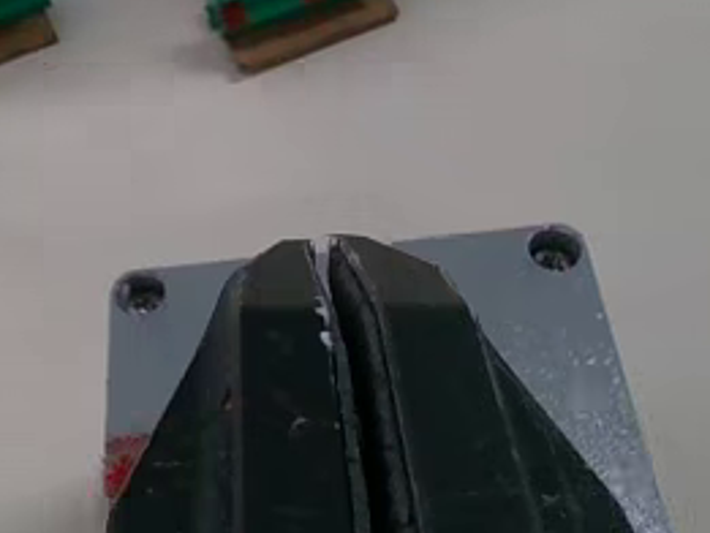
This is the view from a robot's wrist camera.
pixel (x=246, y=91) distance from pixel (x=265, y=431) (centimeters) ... 21
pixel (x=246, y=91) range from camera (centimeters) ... 26
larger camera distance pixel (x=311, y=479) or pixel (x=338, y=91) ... pixel (x=338, y=91)
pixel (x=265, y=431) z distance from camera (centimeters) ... 7
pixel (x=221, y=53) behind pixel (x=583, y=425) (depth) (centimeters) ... 14
